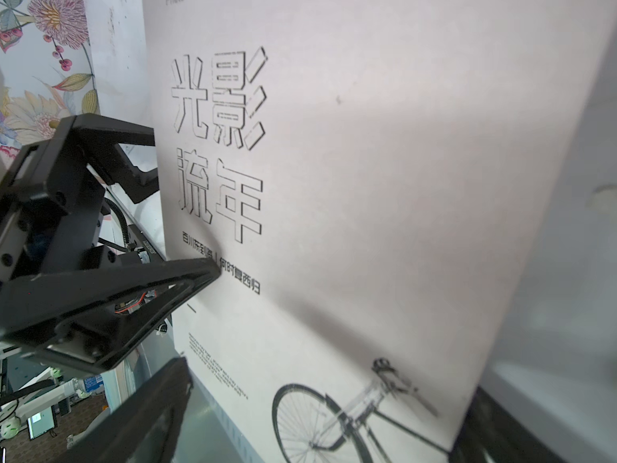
| the surface at 535,308 distance from lens | 3.2 inches |
| range to the surface at 185,294 | 5.2 inches |
| the surface at 415,330 depth | 3.0 inches |
| distance camera to the surface at 412,380 | 3.1 inches |
